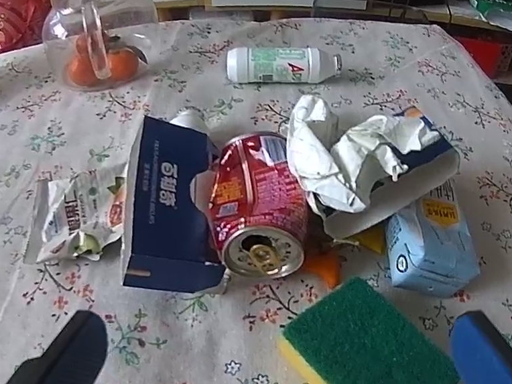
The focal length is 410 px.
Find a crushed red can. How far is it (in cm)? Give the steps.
Position in the image: (261, 208)
Edges: (242, 136), (272, 278)
Apparent size = √((272 − 242)² + (278 − 136)²) = 145 px
Physical size ≈ 9.3 cm
Depth = focal length × physical size / apparent size = 410 × 9.3 / 145 = 26.3 cm
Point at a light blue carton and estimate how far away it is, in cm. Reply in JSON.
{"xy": [431, 241], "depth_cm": 23.3}
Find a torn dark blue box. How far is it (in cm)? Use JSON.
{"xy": [167, 208], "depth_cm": 23.4}
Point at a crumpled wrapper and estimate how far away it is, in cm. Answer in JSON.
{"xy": [82, 218], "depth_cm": 28.2}
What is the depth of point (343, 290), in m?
0.23
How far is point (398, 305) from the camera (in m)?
0.25
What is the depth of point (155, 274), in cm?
22.5
